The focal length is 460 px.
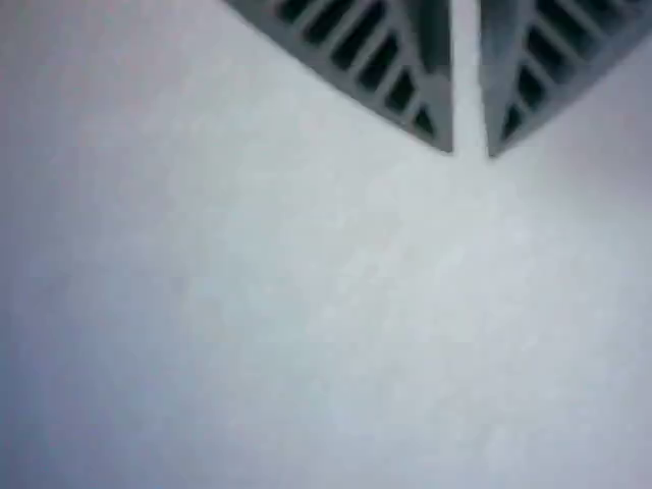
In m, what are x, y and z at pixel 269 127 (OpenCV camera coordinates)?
(-0.026, -0.053, 0.209)

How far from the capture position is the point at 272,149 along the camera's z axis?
0.673 ft

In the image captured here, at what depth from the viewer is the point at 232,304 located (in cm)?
17.9

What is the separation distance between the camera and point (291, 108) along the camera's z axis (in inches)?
8.37

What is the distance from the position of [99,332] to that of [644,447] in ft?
0.654

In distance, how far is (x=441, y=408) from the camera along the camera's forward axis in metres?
0.163

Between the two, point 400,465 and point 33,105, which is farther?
point 33,105

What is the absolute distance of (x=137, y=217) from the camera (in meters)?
0.194

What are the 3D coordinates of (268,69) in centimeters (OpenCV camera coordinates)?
(-2.7, -8.3, 22.1)

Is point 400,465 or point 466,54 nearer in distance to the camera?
point 400,465

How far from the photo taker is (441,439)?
0.159 m

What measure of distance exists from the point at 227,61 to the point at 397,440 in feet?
0.600

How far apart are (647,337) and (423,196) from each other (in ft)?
0.322

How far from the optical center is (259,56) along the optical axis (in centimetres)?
22.4

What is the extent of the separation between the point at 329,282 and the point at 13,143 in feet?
0.517

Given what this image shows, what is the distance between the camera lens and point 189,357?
0.172 metres

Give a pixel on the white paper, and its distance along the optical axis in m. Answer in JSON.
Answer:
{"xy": [305, 325], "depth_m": 0.176}
